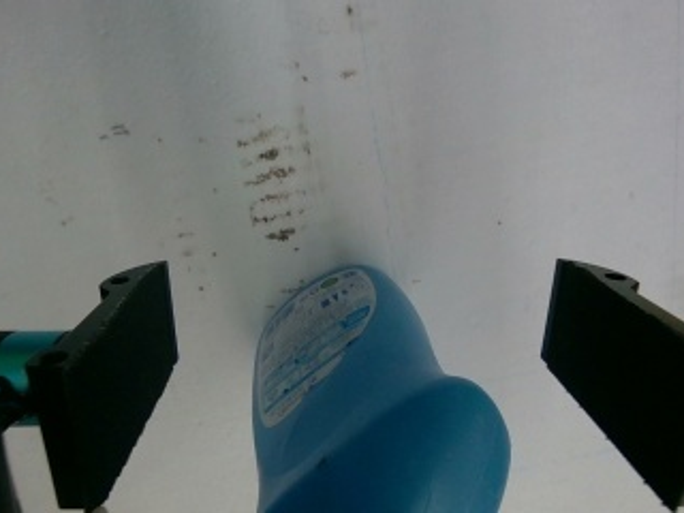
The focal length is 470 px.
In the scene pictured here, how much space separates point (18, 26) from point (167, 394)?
218mm

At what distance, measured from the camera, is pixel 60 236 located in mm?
249

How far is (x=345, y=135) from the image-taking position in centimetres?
26.0

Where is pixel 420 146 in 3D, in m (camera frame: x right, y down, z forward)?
(0.044, -0.063, 0.267)

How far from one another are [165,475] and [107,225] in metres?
0.164

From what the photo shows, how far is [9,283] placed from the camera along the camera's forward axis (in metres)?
0.251

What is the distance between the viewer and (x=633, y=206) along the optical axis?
29.4 cm

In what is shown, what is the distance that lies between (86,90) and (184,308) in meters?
0.130

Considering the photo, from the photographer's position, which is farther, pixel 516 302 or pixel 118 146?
pixel 516 302

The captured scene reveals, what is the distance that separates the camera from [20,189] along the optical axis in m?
0.241

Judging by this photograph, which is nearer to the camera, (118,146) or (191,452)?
(118,146)

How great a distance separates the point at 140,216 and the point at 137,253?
2.1cm

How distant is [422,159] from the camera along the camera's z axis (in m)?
0.269

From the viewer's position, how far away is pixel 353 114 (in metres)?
0.258

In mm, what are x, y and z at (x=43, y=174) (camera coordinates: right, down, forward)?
(-163, -45, 241)

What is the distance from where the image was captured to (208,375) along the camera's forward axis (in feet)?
0.918

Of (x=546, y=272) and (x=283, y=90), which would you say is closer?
(x=283, y=90)
